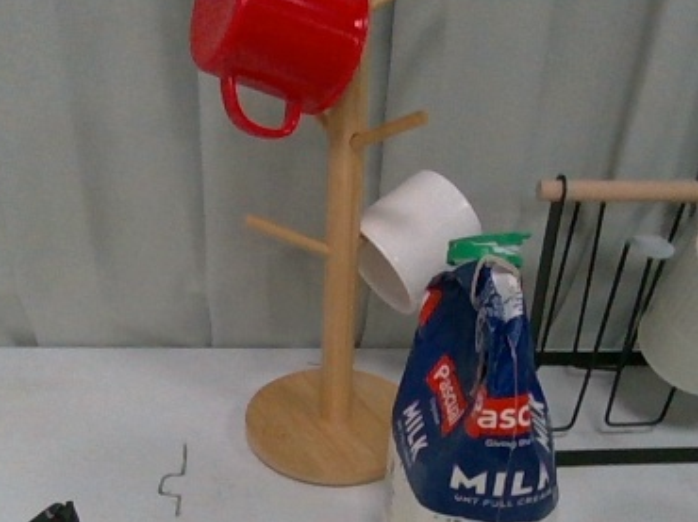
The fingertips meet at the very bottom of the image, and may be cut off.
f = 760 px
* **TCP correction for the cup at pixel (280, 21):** Left by 0.022 m, up by 0.027 m
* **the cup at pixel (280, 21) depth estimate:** 0.359 m
